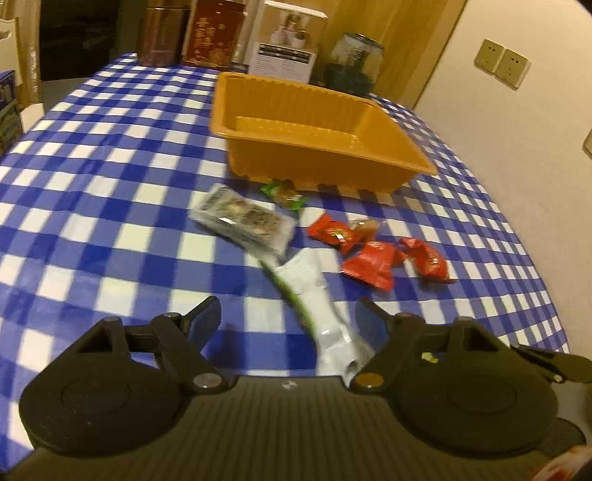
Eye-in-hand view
- Between point 484,342 and the blue-and-white checked cloth located at 110,155, what's the distance, in cm? Leave out the unit.
= 34.9
- Q: distance between point 125,98 and the cream wall located at 518,155, in cm? Leave out the unit.
= 76.3
- Is point 273,150 set back farther from the camera than the cream wall located at 518,155?
= no
- Depth to the blue-and-white checked cloth located at 110,155, please. Measure in cm. Leave out the unit.
= 25.7
- How far are point 481,198 and point 319,247 from each other, in cm? Leave out the unit.
= 44.4
- Figure out whether point 309,347 or point 482,52 is nearer the camera.
= point 309,347
- Is the separation between point 125,98 and the camera under 78 cm?
= yes
